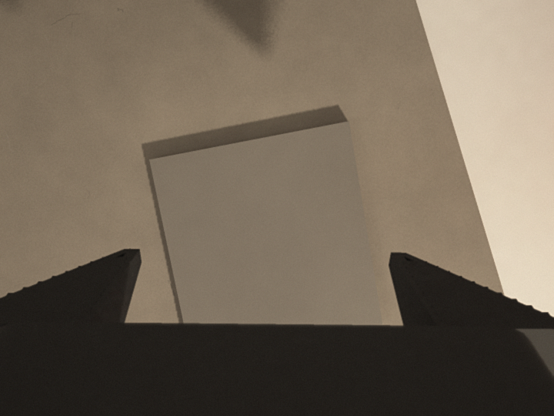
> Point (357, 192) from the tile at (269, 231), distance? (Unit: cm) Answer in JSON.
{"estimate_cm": 4.1}
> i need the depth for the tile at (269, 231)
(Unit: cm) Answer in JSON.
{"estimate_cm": 20.0}
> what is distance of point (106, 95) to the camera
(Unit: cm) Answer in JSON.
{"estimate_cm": 20.7}
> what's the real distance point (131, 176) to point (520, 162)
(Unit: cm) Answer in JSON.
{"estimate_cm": 16.9}
